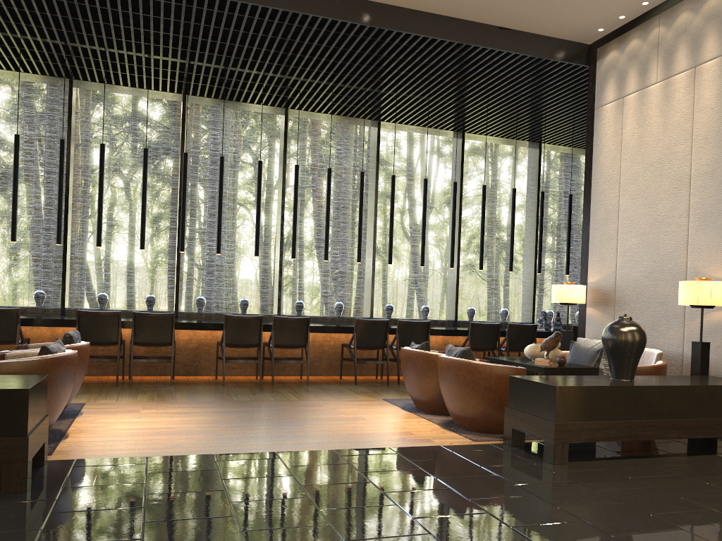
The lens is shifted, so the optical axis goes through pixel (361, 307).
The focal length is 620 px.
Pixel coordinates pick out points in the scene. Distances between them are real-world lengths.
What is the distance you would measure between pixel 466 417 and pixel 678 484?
5.58ft

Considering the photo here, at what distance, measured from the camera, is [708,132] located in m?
5.76

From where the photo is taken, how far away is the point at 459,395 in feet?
16.5

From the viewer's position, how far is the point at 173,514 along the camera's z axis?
2.88 m

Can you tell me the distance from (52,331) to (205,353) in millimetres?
1805

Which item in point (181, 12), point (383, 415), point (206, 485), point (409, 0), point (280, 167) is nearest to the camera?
point (206, 485)

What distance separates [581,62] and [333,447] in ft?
18.5

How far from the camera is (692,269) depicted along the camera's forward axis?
5.88m

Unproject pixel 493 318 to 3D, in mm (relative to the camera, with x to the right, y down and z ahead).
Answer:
(5408, 432, 25396)

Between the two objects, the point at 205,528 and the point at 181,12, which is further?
the point at 181,12

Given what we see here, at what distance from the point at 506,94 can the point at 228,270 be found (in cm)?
1512

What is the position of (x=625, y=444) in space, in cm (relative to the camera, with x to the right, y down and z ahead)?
(204, 106, 482)

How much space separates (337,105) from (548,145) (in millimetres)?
3907

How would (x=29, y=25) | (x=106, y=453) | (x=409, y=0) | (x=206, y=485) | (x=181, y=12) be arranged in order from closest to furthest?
(x=206, y=485), (x=106, y=453), (x=409, y=0), (x=181, y=12), (x=29, y=25)

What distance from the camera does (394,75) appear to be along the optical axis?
8082 mm

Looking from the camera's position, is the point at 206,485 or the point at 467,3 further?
the point at 467,3

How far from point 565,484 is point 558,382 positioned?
2.90 feet

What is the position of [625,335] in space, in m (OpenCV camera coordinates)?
(1.91, 0.20, 4.51)

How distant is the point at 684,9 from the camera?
6.07 m

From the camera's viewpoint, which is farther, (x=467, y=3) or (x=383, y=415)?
(x=467, y=3)

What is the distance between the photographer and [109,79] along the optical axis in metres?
8.69

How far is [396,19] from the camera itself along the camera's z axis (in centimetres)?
662

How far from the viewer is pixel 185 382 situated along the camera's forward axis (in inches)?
291
